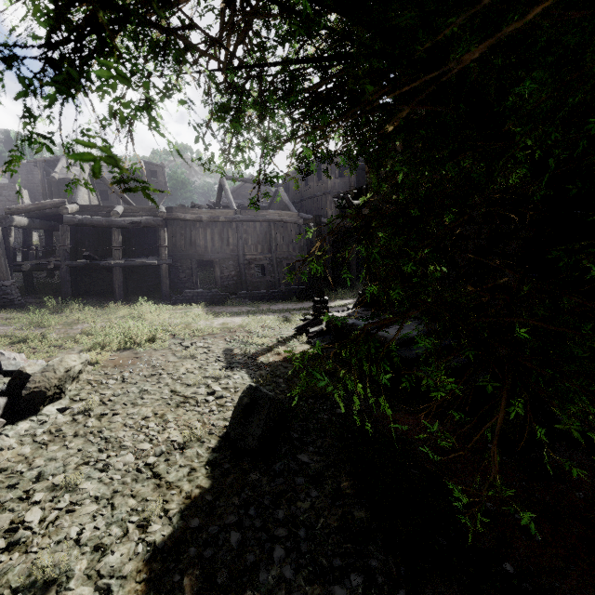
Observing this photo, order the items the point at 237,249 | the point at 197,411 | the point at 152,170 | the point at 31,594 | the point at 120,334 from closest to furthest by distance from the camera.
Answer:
the point at 31,594
the point at 197,411
the point at 120,334
the point at 237,249
the point at 152,170

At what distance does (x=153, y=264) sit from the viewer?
15.9 metres

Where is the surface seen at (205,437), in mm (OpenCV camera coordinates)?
(-1676, 2561, 5445)

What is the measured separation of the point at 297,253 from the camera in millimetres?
22406

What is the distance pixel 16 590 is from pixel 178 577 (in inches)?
63.2

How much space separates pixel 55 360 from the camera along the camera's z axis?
19.8 feet

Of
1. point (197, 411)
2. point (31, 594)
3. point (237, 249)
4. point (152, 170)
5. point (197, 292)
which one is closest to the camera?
point (31, 594)

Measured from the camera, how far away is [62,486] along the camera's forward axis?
4164 mm

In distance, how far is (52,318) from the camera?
1190 centimetres

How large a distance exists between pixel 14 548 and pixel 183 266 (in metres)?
17.2

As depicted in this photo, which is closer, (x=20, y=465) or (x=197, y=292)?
(x=20, y=465)

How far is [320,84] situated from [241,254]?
1925cm

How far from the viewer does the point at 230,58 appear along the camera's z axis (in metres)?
1.37

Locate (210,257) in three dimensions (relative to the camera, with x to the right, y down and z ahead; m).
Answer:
(-5.83, -2.71, 19.95)

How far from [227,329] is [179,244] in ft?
31.9

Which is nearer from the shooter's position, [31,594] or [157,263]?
[31,594]

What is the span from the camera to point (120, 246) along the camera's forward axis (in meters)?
16.0

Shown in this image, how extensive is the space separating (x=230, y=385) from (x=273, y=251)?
601 inches

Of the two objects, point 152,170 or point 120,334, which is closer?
point 120,334

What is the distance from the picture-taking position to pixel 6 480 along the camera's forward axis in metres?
4.30

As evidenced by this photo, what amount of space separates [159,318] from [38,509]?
9.58m

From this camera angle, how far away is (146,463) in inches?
186

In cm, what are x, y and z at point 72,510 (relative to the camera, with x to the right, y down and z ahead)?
(-295, 279, 389)
